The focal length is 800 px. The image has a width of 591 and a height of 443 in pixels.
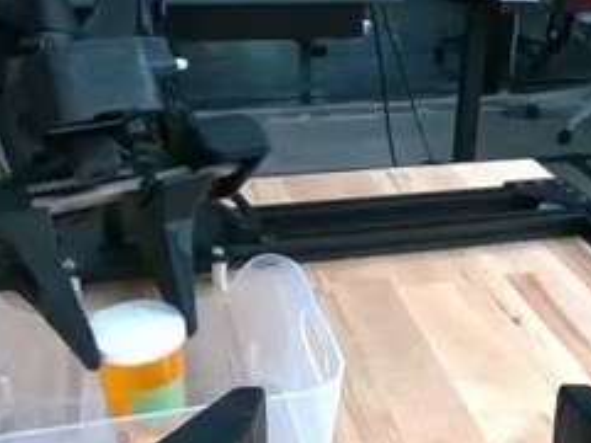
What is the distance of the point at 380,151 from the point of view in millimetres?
3258

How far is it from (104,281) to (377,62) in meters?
2.969

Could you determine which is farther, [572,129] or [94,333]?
[572,129]

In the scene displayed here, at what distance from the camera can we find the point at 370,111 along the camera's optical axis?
3.659m

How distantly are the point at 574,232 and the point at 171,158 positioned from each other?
39.4cm

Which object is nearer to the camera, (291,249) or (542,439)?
(542,439)

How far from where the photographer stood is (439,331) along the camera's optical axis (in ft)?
1.746

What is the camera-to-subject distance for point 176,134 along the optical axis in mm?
407

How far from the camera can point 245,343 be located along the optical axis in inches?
19.60

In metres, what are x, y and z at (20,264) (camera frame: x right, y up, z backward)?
(-0.116, -0.019, -0.346)

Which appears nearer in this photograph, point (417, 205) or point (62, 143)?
point (62, 143)

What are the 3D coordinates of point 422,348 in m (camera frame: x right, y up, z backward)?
(0.084, -0.083, -0.514)

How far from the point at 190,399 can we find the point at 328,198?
30.6 cm

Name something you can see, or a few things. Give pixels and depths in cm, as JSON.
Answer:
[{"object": "orange bottle", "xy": [141, 360], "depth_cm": 34.4}]

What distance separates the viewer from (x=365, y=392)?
470 millimetres

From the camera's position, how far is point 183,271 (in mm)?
396

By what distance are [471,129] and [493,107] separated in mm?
886

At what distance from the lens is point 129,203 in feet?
1.328
